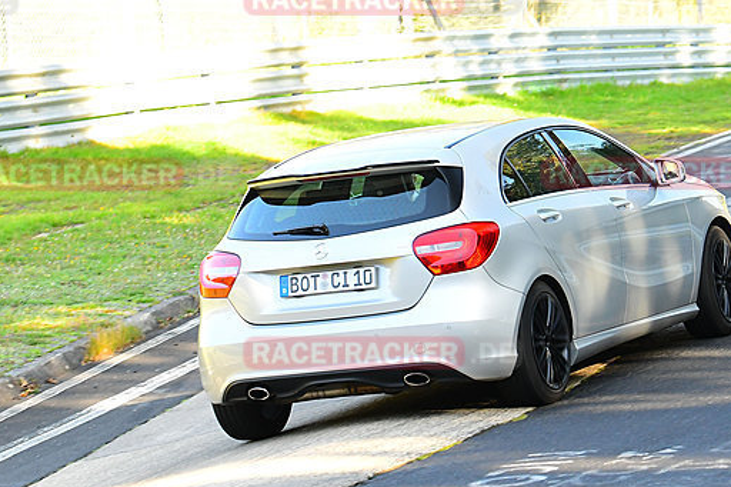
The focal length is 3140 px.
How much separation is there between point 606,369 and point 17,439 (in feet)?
11.1

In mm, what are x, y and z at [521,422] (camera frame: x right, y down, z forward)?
(753, 860, 15162)

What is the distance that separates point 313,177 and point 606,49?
143 ft

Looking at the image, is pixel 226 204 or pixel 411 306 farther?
pixel 226 204

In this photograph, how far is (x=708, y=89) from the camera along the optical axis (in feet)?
189

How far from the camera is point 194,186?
120ft

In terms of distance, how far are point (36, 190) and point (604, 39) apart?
958 inches

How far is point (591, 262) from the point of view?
16604 mm

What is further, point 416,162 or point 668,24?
point 668,24

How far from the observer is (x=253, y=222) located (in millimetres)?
16223

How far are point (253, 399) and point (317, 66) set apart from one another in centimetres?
3386

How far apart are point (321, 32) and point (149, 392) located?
3124 cm

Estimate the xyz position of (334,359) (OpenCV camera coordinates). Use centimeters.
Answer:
(-15, 56, 1521)

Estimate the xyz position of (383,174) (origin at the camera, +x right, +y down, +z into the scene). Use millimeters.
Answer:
(90, -346, 15864)

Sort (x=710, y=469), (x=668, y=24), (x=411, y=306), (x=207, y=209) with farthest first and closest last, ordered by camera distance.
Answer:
(x=668, y=24) → (x=207, y=209) → (x=411, y=306) → (x=710, y=469)

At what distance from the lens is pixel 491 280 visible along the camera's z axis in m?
15.1

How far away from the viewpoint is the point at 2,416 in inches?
756

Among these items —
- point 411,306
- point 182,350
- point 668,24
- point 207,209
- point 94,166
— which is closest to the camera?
point 411,306

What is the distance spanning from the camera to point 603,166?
59.0ft

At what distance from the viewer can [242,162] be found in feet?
134

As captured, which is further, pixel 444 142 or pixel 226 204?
pixel 226 204

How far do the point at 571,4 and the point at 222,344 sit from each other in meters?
46.0

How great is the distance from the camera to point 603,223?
17039 millimetres
